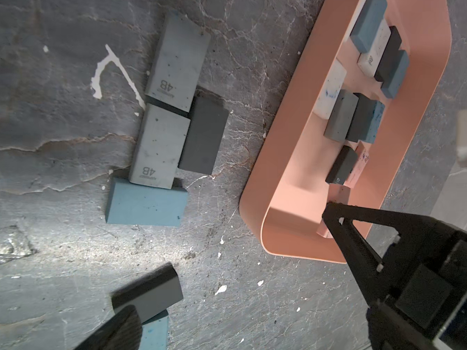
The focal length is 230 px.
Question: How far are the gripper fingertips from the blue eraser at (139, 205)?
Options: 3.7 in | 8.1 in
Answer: 3.7 in

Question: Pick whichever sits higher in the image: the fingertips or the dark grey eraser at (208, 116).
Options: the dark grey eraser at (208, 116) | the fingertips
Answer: the dark grey eraser at (208, 116)

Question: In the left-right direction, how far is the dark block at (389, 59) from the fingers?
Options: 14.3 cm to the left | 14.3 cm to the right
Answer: 14.3 cm to the right

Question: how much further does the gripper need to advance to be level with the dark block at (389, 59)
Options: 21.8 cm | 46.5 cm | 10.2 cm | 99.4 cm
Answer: 21.8 cm

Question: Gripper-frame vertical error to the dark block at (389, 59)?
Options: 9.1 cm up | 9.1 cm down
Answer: 9.1 cm up

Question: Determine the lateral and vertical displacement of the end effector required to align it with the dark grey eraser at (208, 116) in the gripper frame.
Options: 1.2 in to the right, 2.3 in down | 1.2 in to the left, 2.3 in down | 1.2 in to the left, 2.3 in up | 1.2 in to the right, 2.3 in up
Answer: 1.2 in to the left, 2.3 in up

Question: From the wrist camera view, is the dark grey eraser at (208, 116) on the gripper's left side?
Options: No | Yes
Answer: Yes

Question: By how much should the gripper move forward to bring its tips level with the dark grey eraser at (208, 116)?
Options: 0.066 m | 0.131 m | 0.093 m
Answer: 0.093 m

